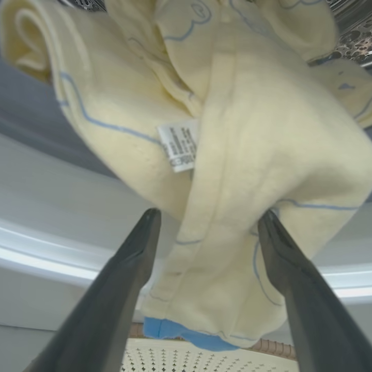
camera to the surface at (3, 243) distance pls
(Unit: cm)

The surface at (3, 243) sits about 15.0 centimeters away.

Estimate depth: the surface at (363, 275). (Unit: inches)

It's 5.6 inches away.

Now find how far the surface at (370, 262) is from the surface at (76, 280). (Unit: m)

The distance is about 0.175 meters.

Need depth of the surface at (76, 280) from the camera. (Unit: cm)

Close to 16.2 centimeters.

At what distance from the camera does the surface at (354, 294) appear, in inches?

5.8 inches, roughly.

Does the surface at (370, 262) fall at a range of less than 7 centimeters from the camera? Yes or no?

No.

